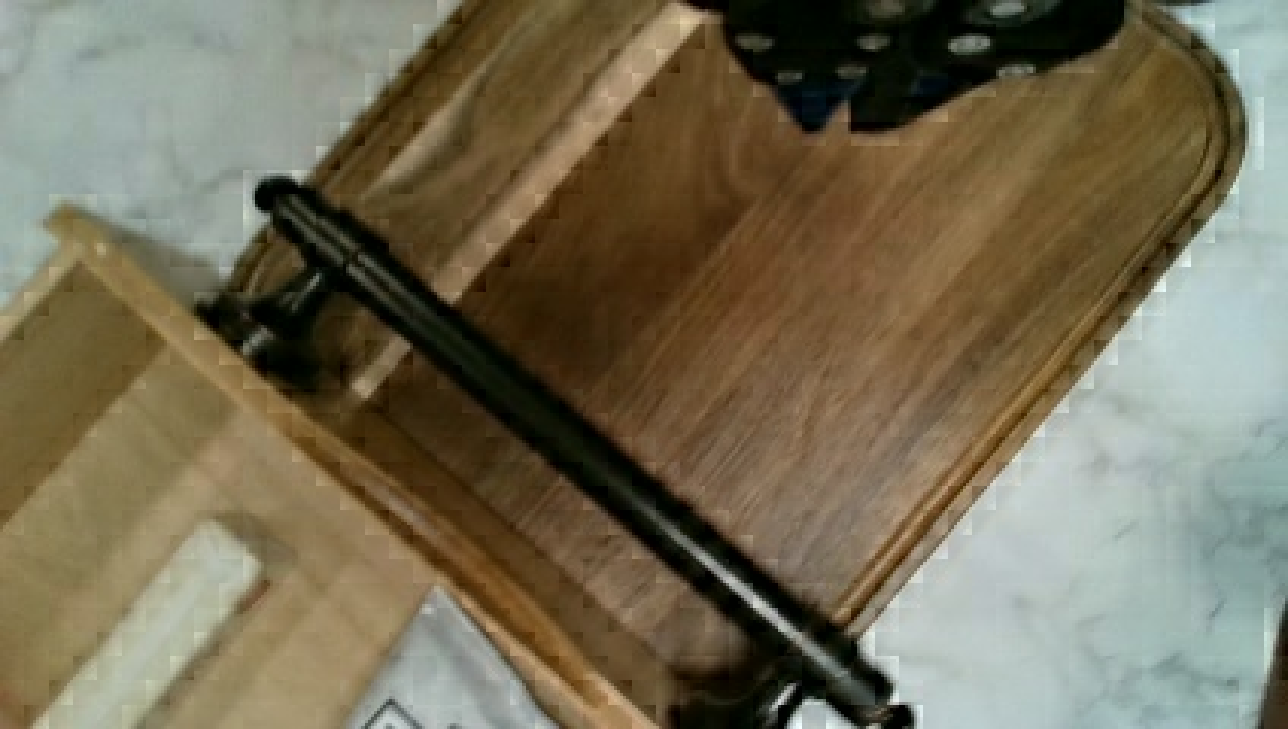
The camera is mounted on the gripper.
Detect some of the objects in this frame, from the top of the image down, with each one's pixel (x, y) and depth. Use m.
wooden cutting board: [827, 344], 0.398 m
wooden drawer: [126, 426], 0.403 m
white plastic packet: [441, 672], 0.362 m

